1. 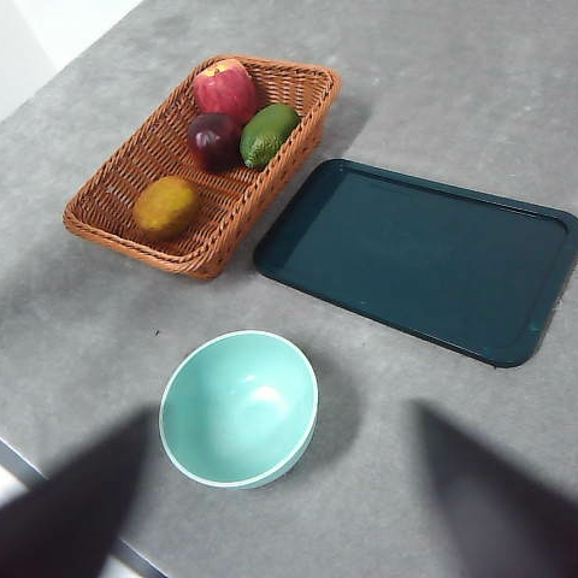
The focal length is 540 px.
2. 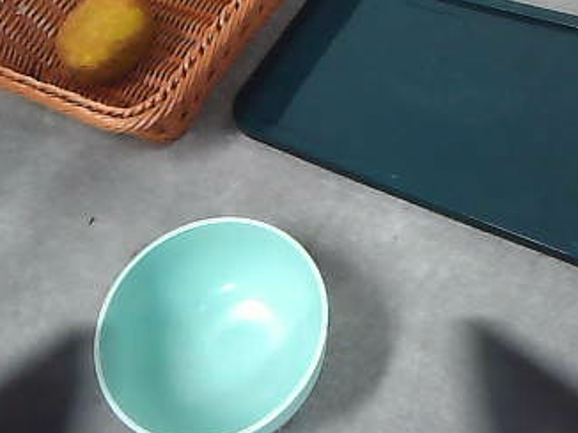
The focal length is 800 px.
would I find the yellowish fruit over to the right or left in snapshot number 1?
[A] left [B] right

A

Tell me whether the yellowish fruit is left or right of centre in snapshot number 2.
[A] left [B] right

A

